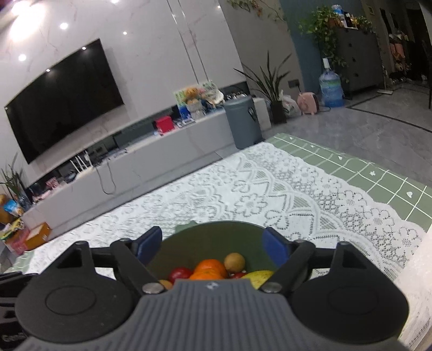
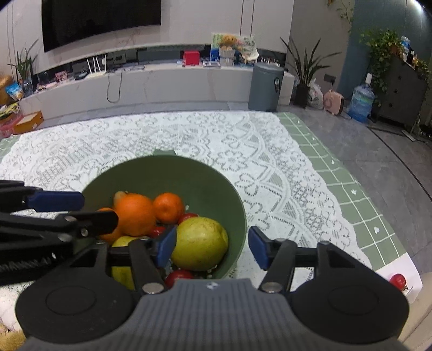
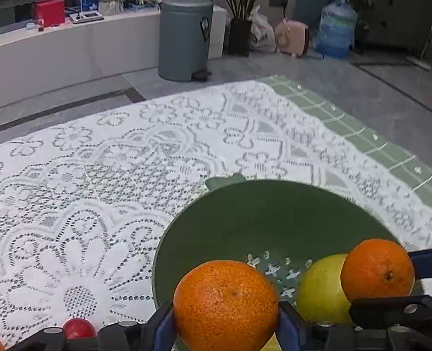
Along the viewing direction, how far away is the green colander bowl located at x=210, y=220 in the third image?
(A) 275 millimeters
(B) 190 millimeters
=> (A)
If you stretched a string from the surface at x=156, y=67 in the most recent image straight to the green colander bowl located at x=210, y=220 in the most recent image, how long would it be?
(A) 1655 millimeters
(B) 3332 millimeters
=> (A)
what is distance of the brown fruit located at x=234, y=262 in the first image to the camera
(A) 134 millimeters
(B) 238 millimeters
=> (B)
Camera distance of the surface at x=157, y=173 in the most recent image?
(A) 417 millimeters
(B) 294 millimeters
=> (A)
